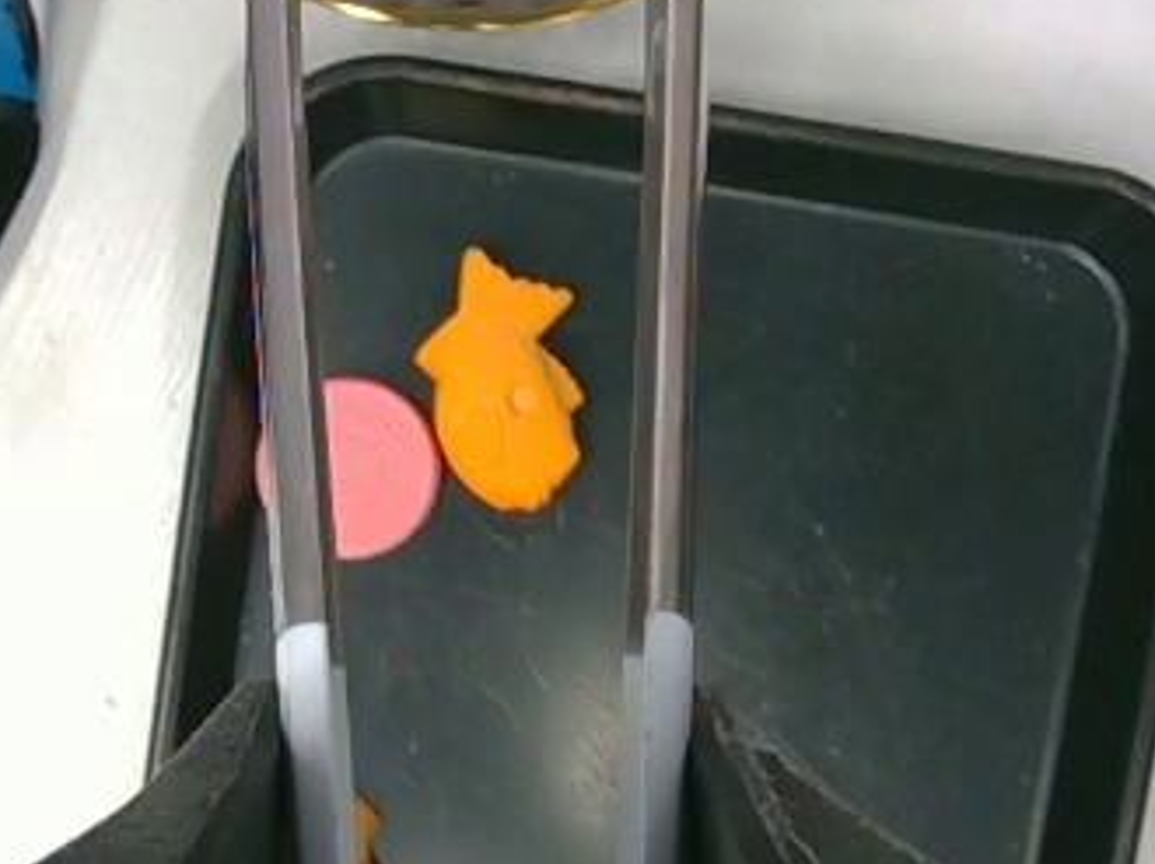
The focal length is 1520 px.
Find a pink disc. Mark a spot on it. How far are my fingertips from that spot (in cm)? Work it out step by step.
Where the fingertips would meet: at (490, 711), depth ≈ 15.0 cm
Pink disc: at (386, 463), depth ≈ 37.4 cm
Forward = object depth - fingertip depth = 37.4 - 15.0 = 22.4 cm
Right of the fingertips ≈ -2.8 cm
Down from the fingertips ≈ -3.6 cm
Distance = sqrt(forward^2 + right^2 + down^2) = sqrt(22.4^2 + (-2.8)^2 + (-3.6)^2) = 22.9 cm
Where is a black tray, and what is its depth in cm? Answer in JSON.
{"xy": [964, 309], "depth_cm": 38.2}
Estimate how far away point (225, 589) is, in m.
0.373
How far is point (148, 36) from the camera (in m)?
0.371
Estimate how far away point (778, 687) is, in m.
0.387
